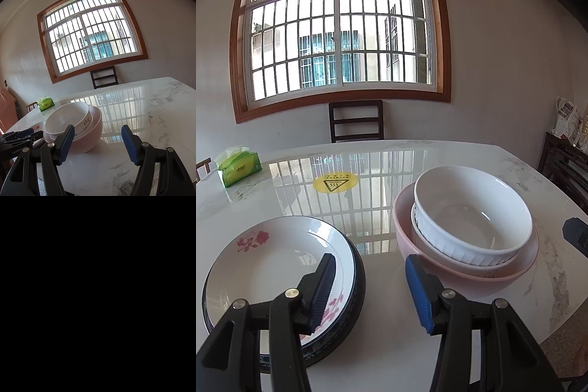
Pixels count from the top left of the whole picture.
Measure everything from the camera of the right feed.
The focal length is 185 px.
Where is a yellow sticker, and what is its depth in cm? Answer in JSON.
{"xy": [335, 182], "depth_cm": 38.5}
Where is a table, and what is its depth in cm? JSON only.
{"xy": [388, 301], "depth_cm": 16.8}
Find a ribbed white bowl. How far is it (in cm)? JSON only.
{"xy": [473, 217], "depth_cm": 17.9}
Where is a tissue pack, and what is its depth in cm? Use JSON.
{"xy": [238, 170], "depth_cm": 41.7}
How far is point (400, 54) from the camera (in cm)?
100.0
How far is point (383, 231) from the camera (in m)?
0.26
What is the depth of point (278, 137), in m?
1.08
